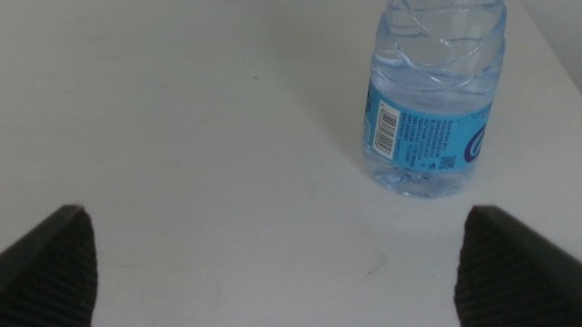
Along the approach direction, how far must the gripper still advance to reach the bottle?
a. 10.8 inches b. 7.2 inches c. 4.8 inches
b.

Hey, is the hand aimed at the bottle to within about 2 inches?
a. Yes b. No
b.

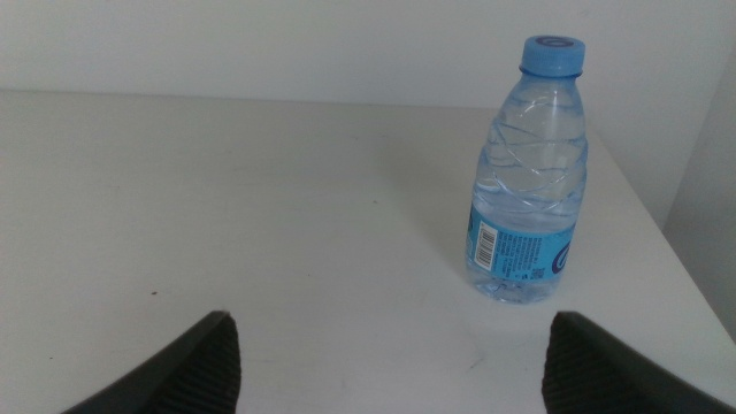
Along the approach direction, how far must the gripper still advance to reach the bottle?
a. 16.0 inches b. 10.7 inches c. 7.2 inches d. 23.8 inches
c.

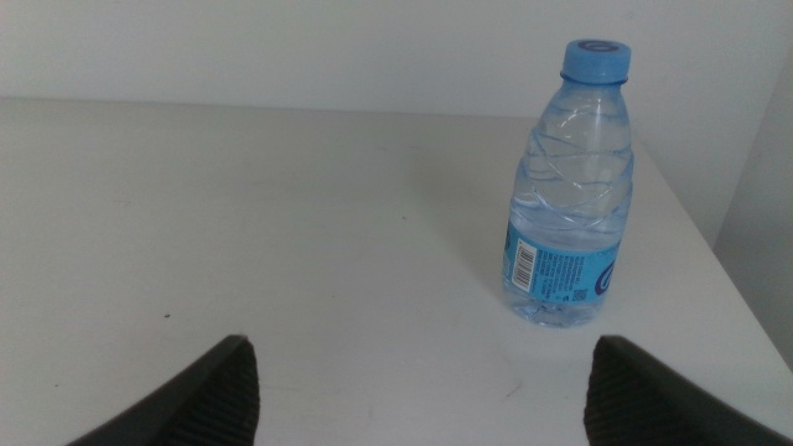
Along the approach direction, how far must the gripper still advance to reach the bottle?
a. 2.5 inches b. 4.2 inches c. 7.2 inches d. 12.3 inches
c.

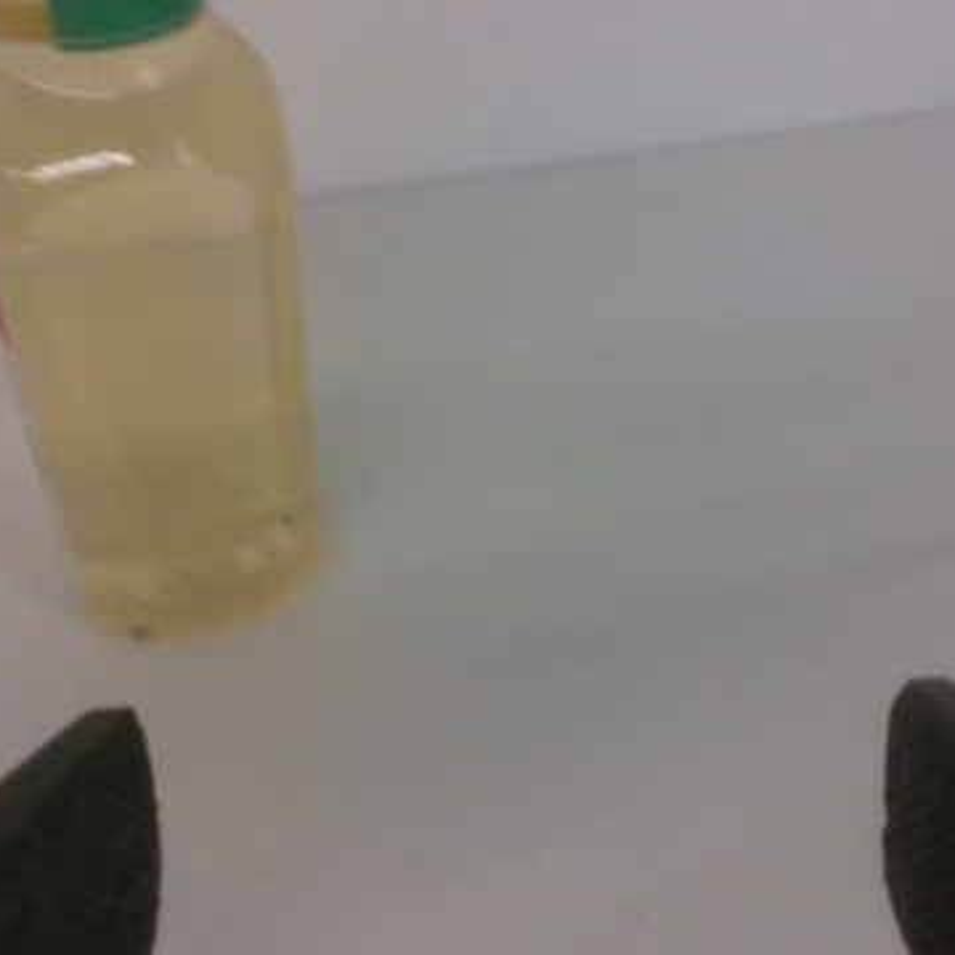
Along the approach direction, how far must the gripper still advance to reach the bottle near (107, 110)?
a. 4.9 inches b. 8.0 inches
a.

